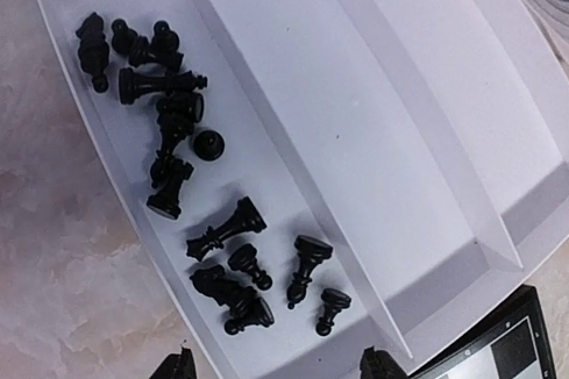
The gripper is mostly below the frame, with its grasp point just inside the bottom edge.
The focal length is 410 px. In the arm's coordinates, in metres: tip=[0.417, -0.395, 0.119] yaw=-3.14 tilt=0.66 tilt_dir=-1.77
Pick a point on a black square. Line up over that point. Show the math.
Black square: at (512, 348)
Going straight down, the gripper lands at: (244, 312)
Offset right in the picture ≈ 0.156 m
Offset up in the picture ≈ -0.039 m
Picture right, in the arm's axes = (cos(yaw), sin(yaw)) = (cos(-3.14), sin(-3.14)) = (-1.000, -0.002)
Picture up, in the arm's axes = (-sin(yaw), cos(yaw)) = (0.002, -1.000)
Move = offset right × picture right + offset up × picture up = 0.156 × (-1.000, -0.002) + (-0.039) × (0.002, -1.000) = (-0.156, 0.039) m
New position = tip + move = (0.417, -0.395) + (-0.156, 0.039) = (0.261, -0.356) m
Length of the move = √((-0.156)² + 0.039²) = 0.161 m
Lined up before the move (within 0.02 m)? 0.161 ≥ 0.02, so no
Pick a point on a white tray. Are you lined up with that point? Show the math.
White tray: at (393, 106)
Going straight down, the gripper lands at: (244, 312)
Offset right in the picture ≈ 0.087 m
Offset up in the picture ≈ 0.109 m
Picture right, in the arm's axes = (cos(yaw), sin(yaw)) = (cos(-3.14), sin(-3.14)) = (-1.000, -0.002)
Picture up, in the arm's axes = (-sin(yaw), cos(yaw)) = (0.002, -1.000)
Move = offset right × picture right + offset up × picture up = 0.087 × (-1.000, -0.002) + 0.109 × (0.002, -1.000) = (-0.087, -0.109) m
New position = tip + move = (0.417, -0.395) + (-0.087, -0.109) = (0.330, -0.504) m
Length of the move = √((-0.087)² + (-0.109)²) = 0.139 m
Lined up (within 0.02 m)? 0.139 ≥ 0.02, so no
